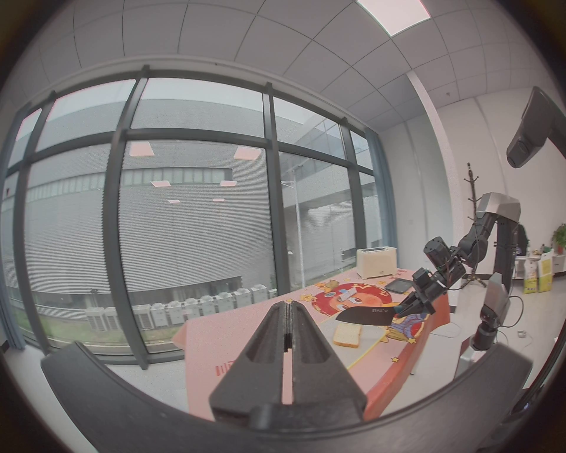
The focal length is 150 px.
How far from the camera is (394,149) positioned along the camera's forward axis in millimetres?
2545

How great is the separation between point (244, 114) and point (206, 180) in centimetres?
87.2

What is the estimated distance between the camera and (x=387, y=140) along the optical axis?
103.97 inches

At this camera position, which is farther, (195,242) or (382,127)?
(382,127)

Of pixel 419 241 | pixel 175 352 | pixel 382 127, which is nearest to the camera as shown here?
pixel 175 352

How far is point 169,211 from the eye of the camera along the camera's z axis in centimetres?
109.6

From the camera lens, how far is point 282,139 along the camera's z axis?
5.403 ft

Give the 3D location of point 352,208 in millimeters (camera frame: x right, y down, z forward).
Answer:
(1086, -276, 2248)

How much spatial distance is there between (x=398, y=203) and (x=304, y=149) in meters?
2.264

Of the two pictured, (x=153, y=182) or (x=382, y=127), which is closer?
(x=153, y=182)

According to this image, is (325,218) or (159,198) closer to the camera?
(159,198)

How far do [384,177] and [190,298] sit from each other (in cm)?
345.8

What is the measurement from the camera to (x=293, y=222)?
165.2 cm

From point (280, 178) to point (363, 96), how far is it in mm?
2064

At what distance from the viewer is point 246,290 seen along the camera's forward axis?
135.2 cm

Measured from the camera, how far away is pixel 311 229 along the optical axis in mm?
1795

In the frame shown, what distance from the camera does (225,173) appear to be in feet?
4.404

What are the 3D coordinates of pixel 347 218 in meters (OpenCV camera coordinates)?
(0.956, -0.119, 2.167)

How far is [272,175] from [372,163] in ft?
7.445

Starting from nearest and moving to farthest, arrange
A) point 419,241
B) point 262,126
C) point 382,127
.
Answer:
point 262,126, point 419,241, point 382,127

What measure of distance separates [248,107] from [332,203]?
5.180 feet

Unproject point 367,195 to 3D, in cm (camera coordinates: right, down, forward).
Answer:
(151.7, -55.9, 248.7)

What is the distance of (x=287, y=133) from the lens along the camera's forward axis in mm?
1687
